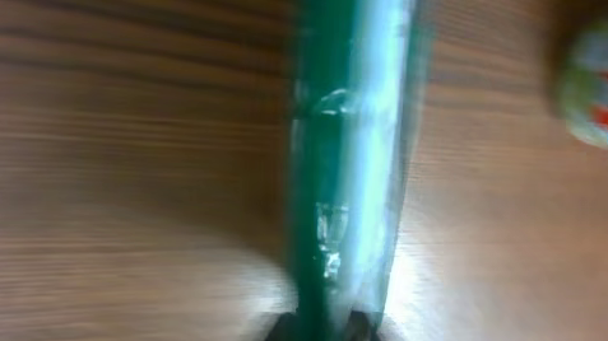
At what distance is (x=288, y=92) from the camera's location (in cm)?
17.1

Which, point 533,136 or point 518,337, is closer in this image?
point 533,136

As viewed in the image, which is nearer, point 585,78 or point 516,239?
point 585,78

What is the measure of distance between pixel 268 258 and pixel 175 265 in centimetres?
4.1

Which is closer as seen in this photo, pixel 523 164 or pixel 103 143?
pixel 103 143

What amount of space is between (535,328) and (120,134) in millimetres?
295

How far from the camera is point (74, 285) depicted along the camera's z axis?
16.7 cm

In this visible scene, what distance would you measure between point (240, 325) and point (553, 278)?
214mm

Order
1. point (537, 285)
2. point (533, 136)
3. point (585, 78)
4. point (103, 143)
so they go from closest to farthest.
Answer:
point (103, 143) → point (585, 78) → point (533, 136) → point (537, 285)

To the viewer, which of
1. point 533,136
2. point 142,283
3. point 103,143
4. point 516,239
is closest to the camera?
point 103,143

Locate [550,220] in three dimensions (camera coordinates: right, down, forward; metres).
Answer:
(0.154, 0.032, 0.252)

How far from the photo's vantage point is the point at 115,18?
0.469ft

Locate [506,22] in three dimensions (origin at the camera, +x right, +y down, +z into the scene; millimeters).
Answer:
(97, -71, 196)

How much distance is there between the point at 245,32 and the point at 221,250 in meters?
0.092

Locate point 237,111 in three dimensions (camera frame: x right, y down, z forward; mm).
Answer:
(-26, -23, 167)

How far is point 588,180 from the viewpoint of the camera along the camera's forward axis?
0.828ft

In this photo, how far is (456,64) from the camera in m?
0.194

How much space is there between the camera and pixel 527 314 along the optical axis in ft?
0.903

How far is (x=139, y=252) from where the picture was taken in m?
0.171

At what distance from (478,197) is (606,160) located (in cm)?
9.9

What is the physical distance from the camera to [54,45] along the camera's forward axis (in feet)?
0.458

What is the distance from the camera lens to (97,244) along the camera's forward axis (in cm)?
16.5

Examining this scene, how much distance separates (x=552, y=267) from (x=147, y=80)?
0.270 m
